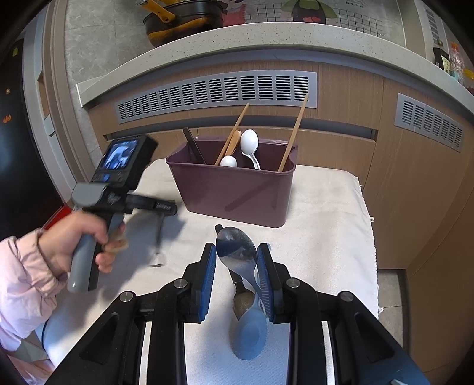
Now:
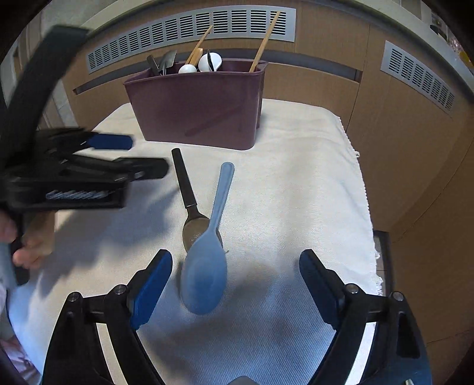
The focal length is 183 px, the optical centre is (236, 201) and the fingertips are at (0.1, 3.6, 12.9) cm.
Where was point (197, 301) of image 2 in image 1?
[246, 351]
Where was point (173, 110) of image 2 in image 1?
[215, 193]
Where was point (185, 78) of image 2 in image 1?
[226, 170]
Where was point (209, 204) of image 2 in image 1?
[252, 280]
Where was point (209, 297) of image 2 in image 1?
[255, 349]
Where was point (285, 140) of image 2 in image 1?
[310, 215]
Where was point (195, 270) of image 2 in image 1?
[245, 332]
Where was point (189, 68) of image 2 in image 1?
[230, 161]
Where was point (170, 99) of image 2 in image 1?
[212, 183]
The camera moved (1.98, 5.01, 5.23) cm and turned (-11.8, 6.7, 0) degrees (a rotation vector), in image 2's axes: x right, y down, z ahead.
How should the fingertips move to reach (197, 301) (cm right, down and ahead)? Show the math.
In image 1: (246, 351)
Lens distortion: too large to triangulate
Estimated depth ≈ 11.3 cm
Right of the camera ≈ -2.7 cm
Down from the camera ≈ 7.1 cm
From the fingertips = (right, down, depth) - fingertips = (-2.7, 7.1, 11.3) - (0.1, 3.6, 12.9) = (-2.8, 3.5, -1.6) cm
If I closed now, would that point be between the fingertips? no
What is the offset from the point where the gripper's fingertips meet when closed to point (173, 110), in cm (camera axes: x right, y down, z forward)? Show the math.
In image 1: (215, 193)
Lens distortion: too large to triangulate
Estimated depth ≈ 20.0 cm
Right of the camera ≈ -7.9 cm
Down from the camera ≈ -11.4 cm
From the fingertips = (right, down, depth) - fingertips = (-7.9, -11.4, 20.0) - (0.1, 3.6, 12.9) = (-8.0, -15.0, 7.1) cm
If I closed now, would that point be between the fingertips? no
